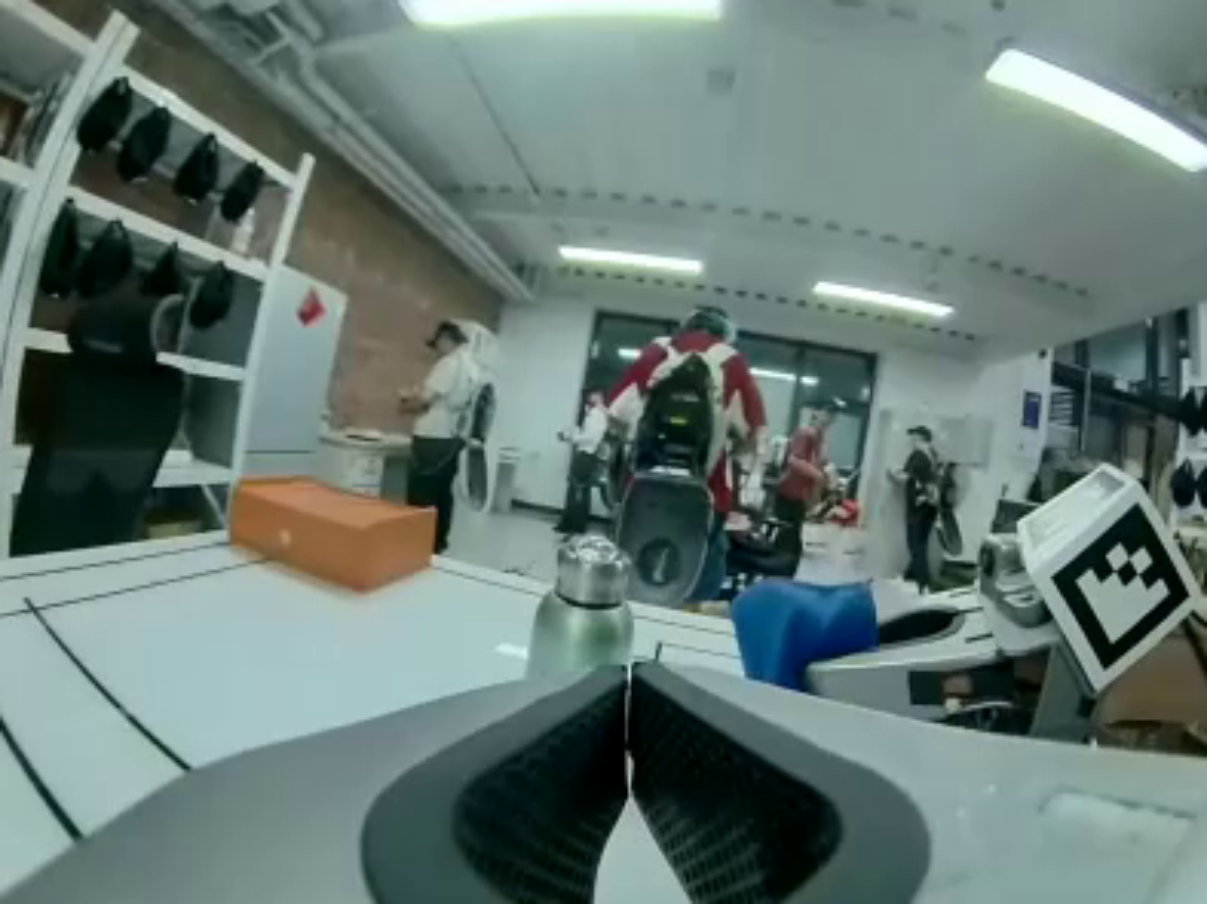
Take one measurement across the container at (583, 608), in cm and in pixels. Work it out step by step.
Real size ≈ 6.3 cm
Opposite edges: (540, 606), (629, 606)
Size in the image = 629 - 540 = 89 px
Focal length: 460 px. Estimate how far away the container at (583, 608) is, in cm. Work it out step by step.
Distance from the camera = focal length * real size / size in the image = 460 * 6.3 / 89 = 32.6 cm
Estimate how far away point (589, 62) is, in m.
2.098
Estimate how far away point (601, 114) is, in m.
2.544
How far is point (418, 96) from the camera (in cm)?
243.8
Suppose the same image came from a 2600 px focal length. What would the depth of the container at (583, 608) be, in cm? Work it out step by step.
Distance from the camera = focal length * real size / size in the image = 2600 * 6.3 / 89 = 184.0 cm
